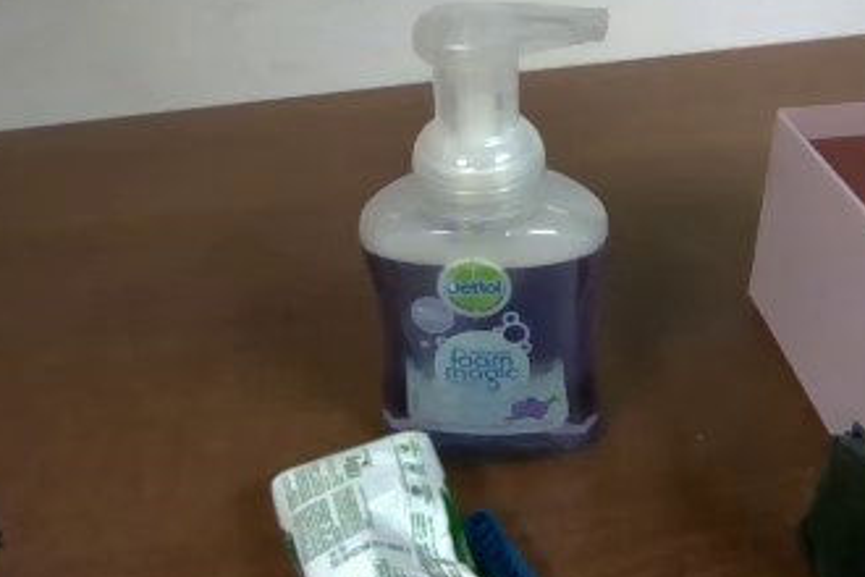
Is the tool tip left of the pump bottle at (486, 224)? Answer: Yep.
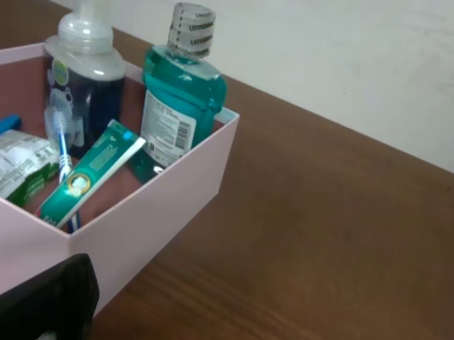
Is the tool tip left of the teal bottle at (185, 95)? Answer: Nope.
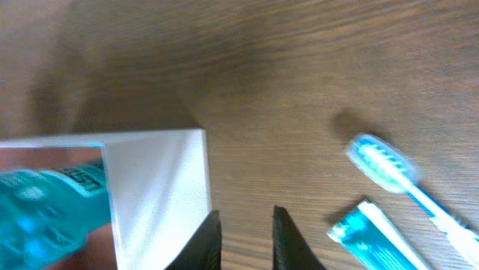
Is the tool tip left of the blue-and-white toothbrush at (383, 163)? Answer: Yep.
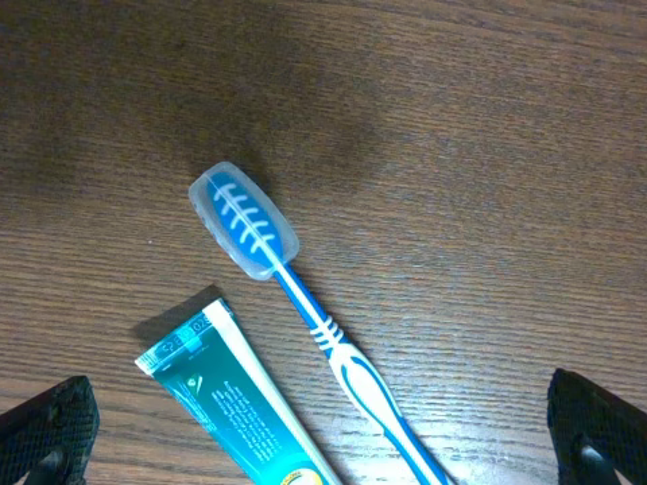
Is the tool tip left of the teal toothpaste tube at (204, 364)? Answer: Nope.
